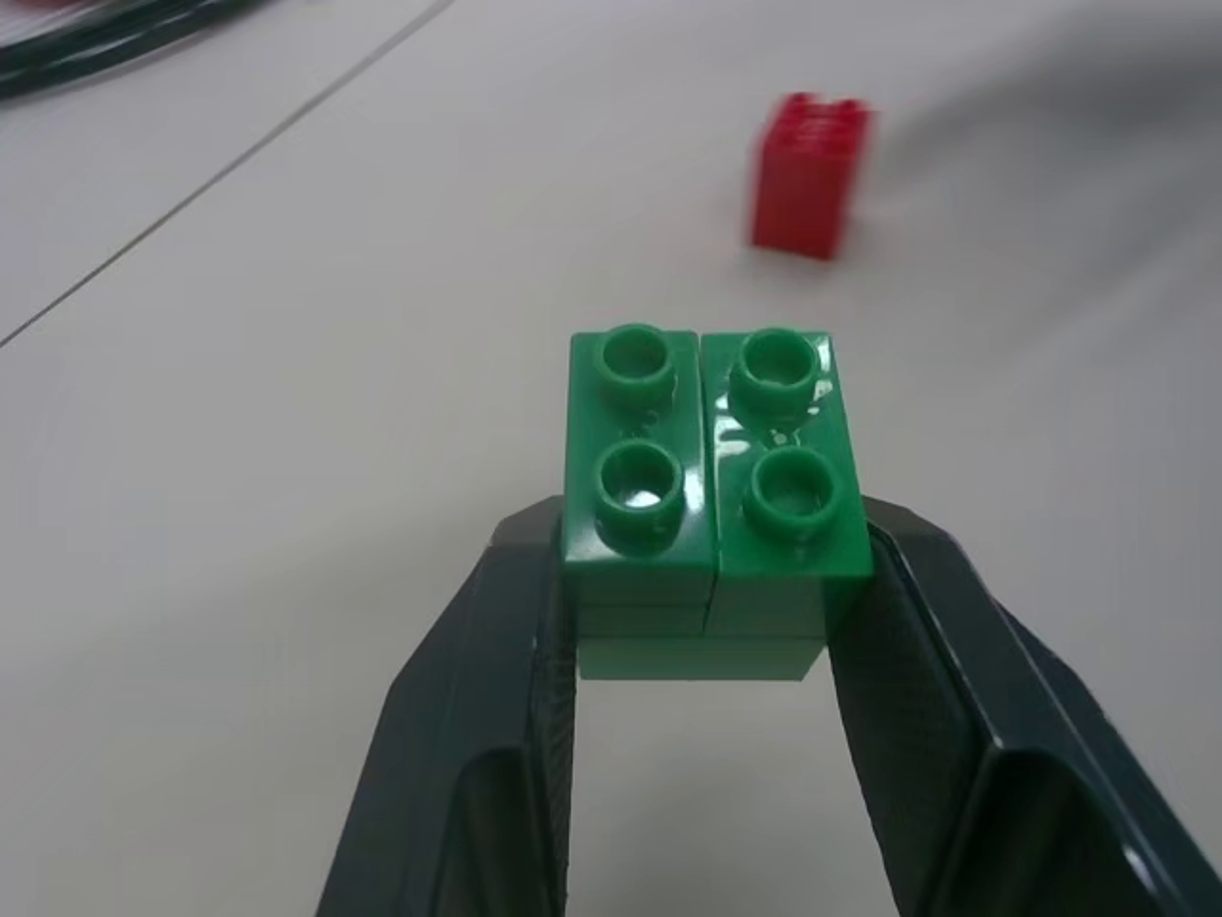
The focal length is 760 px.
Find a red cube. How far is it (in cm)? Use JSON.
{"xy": [812, 144], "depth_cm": 22.0}
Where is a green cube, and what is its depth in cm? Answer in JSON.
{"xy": [791, 514], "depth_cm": 7.5}
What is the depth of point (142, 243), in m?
0.28
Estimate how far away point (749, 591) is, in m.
0.08
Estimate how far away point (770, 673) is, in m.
0.10
